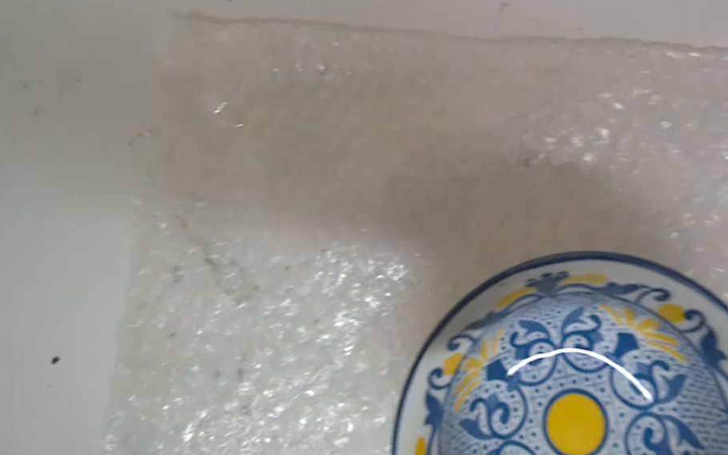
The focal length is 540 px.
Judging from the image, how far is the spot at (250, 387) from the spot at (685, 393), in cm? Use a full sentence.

Going straight from the spot at (250, 387) to the spot at (685, 393) covers 16.6 centimetres.

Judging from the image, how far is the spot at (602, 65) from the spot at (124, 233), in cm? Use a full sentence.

Going straight from the spot at (602, 65) to the spot at (124, 233) covers 21.2 centimetres.

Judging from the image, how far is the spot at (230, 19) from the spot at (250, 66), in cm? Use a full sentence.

Going straight from the spot at (230, 19) to the spot at (250, 66) covers 2.2 centimetres.

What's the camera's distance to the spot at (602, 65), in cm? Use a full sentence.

The spot at (602, 65) is at a depth of 20.6 centimetres.

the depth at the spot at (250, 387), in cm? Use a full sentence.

The spot at (250, 387) appears at a camera distance of 23.3 centimetres.

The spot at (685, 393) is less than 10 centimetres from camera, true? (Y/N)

N

